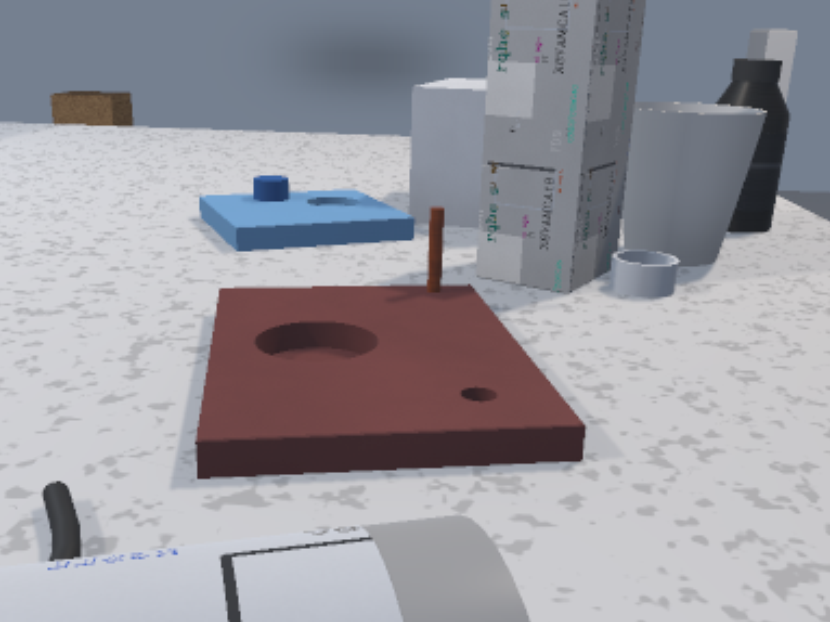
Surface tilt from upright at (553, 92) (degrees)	0
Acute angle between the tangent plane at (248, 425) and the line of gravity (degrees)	90
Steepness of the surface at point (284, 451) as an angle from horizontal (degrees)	90
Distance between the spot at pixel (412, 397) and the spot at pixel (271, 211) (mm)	299
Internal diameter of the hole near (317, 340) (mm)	46
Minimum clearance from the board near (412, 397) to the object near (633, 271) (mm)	84
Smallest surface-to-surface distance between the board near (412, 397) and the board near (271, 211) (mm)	118
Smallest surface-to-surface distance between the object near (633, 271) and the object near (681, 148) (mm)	39
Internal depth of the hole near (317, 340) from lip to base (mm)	11
